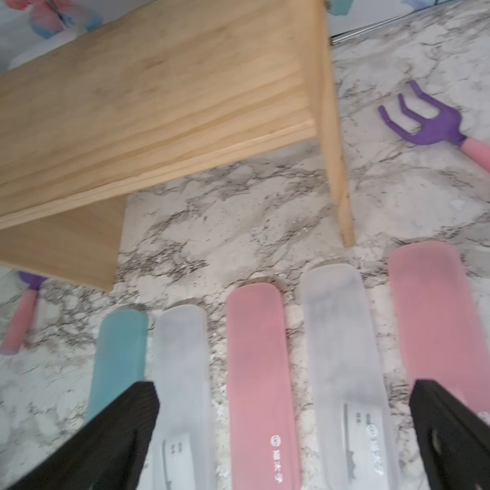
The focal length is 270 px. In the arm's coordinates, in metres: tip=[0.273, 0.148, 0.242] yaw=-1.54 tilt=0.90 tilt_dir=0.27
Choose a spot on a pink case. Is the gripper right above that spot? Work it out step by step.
Pink case: pixel (263, 436)
Where the gripper would land: (338, 380)
Gap right in the image ≈ -0.088 m
Gap up in the image ≈ -0.055 m
Image right, in the arm's axes = (cos(yaw), sin(yaw)) = (cos(-1.54), sin(-1.54)) = (0.031, -1.000)
Image up, in the arm's axes = (-sin(yaw), cos(yaw)) = (1.000, 0.031)
Move = gap right × image right + gap up × image up = -0.088 × (0.031, -1.000) + (-0.055) × (1.000, 0.031) = (-0.058, 0.086) m
Target = tip + move = (0.273, 0.148) + (-0.058, 0.086) = (0.215, 0.234) m
Distance to move = √((-0.058)² + 0.086²) = 0.104 m
Lined up (within 0.02 m)? 0.104 ≥ 0.02, so no
